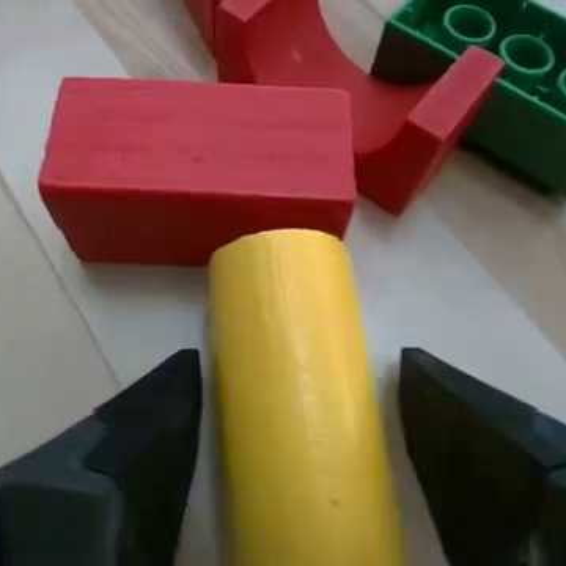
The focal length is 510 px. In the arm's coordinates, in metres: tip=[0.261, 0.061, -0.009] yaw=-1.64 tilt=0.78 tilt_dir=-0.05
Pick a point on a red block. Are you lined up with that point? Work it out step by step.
Red block: at (195, 165)
Going straight down, the gripper lands at: (296, 372)
Error right in the picture ≈ -0.020 m
Error up in the picture ≈ 0.034 m
Picture right, in the arm's axes = (cos(yaw), sin(yaw)) = (cos(-1.64), sin(-1.64)) = (-0.069, -0.998)
Picture up, in the arm's axes = (-sin(yaw), cos(yaw)) = (0.998, -0.069)
Move = error right * picture right + error up * picture up = -0.020 * (-0.069, -0.998) + 0.034 * (0.998, -0.069) = (0.035, 0.018) m
Goal = tip + move = (0.261, 0.061) + (0.035, 0.018) = (0.296, 0.079) m
Distance to move = sqrt(0.035^2 + 0.018^2) = 0.039 m
Lined up (within 0.02 m)? 0.039 >= 0.02, so no
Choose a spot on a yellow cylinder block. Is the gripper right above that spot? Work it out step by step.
Yellow cylinder block: at (297, 392)
Going straight down, the gripper lands at: (296, 372)
Error right in the picture ≈ -0.001 m
Error up in the picture ≈ -0.009 m
Picture right, in the arm's axes = (cos(yaw), sin(yaw)) = (cos(-1.64), sin(-1.64)) = (-0.069, -0.998)
Picture up, in the arm's axes = (-sin(yaw), cos(yaw)) = (0.998, -0.069)
Move = error right * picture right + error up * picture up = -0.001 * (-0.069, -0.998) + (-0.009) * (0.998, -0.069) = (-0.009, 0.002) m
Goal = tip + move = (0.261, 0.061) + (-0.009, 0.002) = (0.252, 0.063) m
Distance to move = sqrt((-0.009)^2 + 0.002^2) = 0.009 m
Lined up (within 0.02 m)? 0.009 < 0.02, so yes
